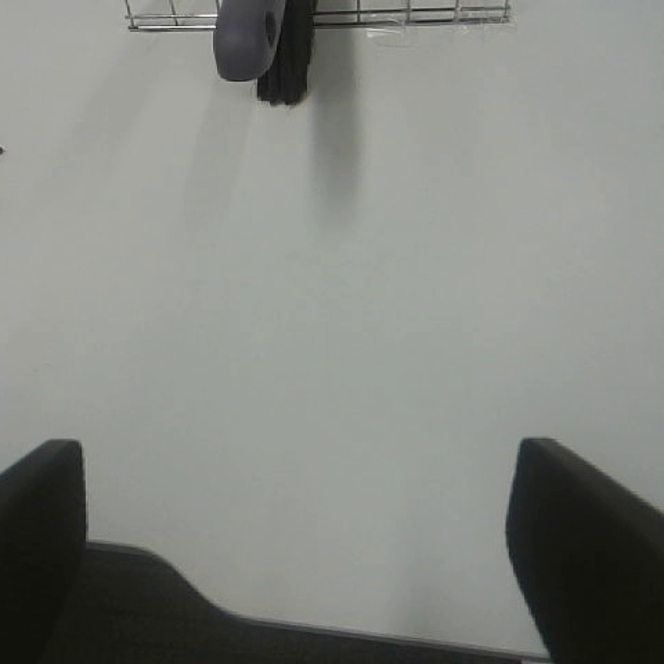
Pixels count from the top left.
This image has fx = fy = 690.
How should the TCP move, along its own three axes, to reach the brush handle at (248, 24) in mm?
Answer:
18 millimeters left, 80 millimeters up and 261 millimeters forward
